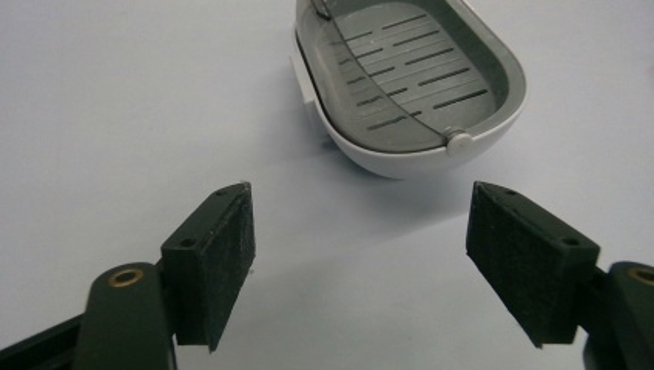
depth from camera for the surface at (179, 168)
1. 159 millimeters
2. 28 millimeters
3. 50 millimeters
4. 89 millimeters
1
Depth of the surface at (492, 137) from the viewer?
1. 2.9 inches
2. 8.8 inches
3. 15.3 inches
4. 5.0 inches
4
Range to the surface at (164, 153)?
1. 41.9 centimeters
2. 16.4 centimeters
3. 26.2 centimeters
2
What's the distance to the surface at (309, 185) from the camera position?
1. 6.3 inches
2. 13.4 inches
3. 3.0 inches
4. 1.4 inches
1
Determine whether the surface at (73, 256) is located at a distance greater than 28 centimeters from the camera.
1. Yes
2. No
2
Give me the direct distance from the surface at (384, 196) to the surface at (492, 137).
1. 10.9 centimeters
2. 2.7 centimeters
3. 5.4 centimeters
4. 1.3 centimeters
3
